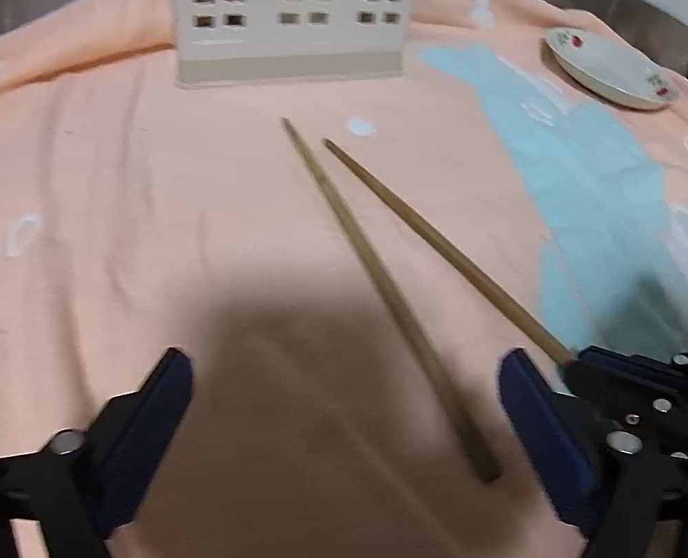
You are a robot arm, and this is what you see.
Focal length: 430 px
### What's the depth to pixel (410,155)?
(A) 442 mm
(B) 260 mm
(B)

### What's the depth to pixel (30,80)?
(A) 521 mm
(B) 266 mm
(B)

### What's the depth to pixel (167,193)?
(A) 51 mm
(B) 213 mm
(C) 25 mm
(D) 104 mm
(B)

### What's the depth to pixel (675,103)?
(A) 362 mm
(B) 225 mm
(A)

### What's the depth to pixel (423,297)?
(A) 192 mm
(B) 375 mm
(A)

